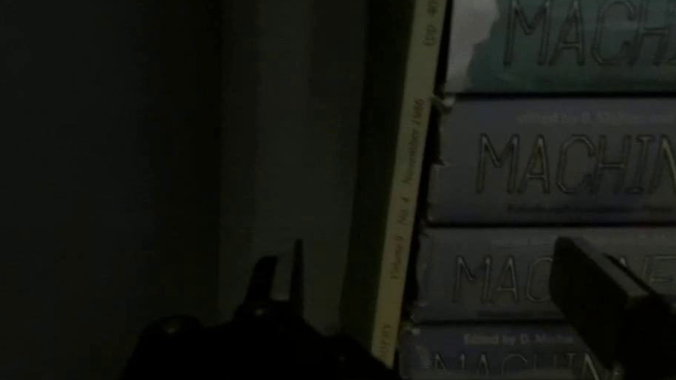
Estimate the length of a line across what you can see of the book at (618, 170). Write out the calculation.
Physical span ~ 4.2 cm
Endpoints: (618, 97), (618, 222)
Apparent span = 222 - 97 = 125 px
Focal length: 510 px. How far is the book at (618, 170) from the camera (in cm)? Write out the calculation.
Distance = focal length * physical span / apparent span = 510 * 4.2 / 125 = 17.1 cm
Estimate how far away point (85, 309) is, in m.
0.149
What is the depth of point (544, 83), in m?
0.152
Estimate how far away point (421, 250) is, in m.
0.175
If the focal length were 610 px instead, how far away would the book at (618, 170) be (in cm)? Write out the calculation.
Distance = focal length * physical span / apparent span = 610 * 4.2 / 125 = 20.5 cm
